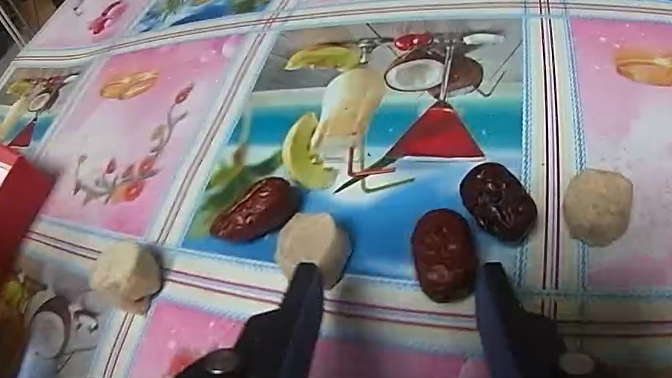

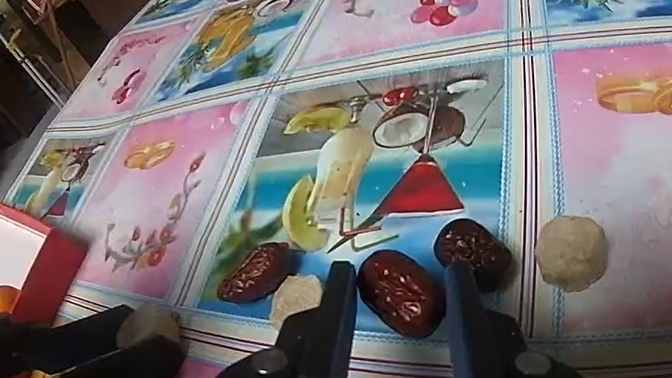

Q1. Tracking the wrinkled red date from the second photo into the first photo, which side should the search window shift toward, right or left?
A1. left

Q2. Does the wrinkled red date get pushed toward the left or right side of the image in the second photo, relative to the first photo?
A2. right

